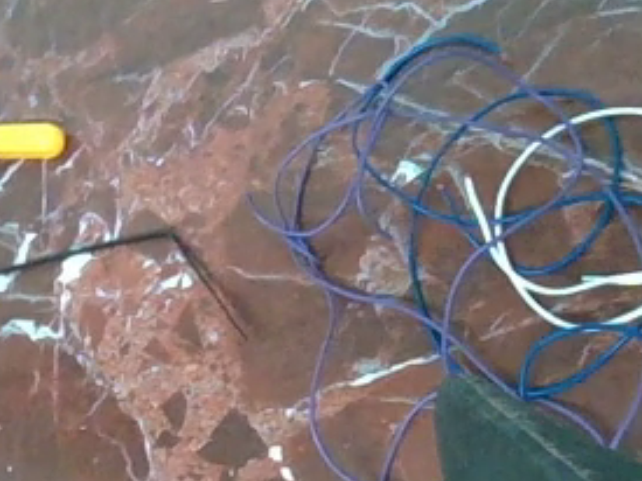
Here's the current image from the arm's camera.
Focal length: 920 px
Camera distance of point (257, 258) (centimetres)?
38.3 cm.
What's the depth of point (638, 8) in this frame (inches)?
13.2 in.
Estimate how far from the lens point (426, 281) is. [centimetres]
34.4 cm.
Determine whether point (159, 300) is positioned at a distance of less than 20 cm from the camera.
No.
